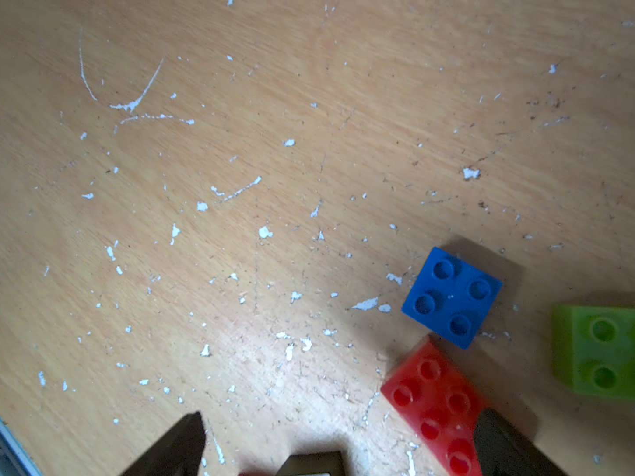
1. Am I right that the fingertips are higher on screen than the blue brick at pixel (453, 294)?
No
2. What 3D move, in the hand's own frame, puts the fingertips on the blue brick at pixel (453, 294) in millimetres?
Right by 53 mm, up by 18 mm, forward by 46 mm
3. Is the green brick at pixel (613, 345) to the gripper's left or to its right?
Right
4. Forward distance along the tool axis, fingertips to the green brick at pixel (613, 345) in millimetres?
Approx. 24 mm
